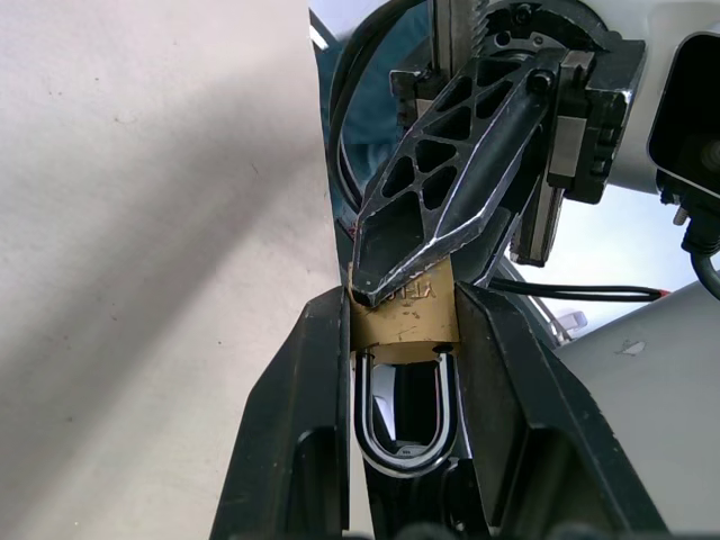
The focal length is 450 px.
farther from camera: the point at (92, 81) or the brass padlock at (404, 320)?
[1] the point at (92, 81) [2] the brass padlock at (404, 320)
1
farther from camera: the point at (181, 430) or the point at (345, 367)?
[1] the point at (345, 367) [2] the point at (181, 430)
2
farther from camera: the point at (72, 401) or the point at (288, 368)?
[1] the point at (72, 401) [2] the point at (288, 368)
1
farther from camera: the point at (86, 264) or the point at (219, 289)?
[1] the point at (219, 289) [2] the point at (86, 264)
1
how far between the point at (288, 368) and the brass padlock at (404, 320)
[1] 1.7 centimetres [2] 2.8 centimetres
2
